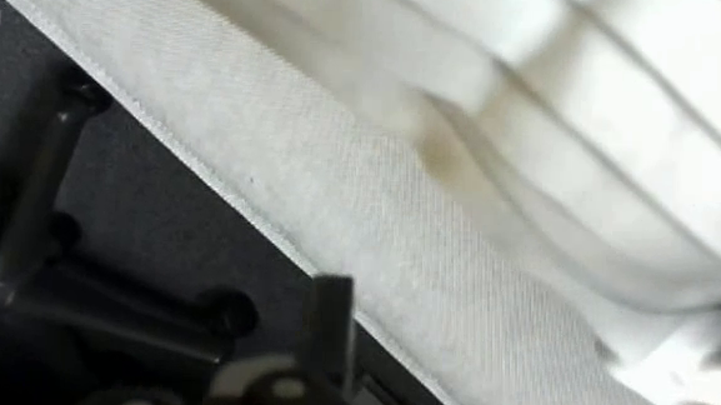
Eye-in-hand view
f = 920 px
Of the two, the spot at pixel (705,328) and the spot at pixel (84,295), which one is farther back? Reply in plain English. Given the spot at pixel (705,328) and the spot at pixel (84,295), the farther one from the lens is the spot at pixel (84,295).
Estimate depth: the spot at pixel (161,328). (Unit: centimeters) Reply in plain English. From where the picture was taken, the spot at pixel (161,328) is about 120 cm away.
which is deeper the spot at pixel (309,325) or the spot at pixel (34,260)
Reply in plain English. Of the spot at pixel (309,325) and the spot at pixel (34,260), the one farther from the camera is the spot at pixel (34,260).
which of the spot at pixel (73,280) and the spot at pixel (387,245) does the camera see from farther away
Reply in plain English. Between the spot at pixel (73,280) and the spot at pixel (387,245), the object deeper in the scene is the spot at pixel (73,280).
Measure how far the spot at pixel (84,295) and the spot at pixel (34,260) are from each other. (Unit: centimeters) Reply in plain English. Measured point to point, the spot at pixel (84,295) and the spot at pixel (34,260) are 8 cm apart.
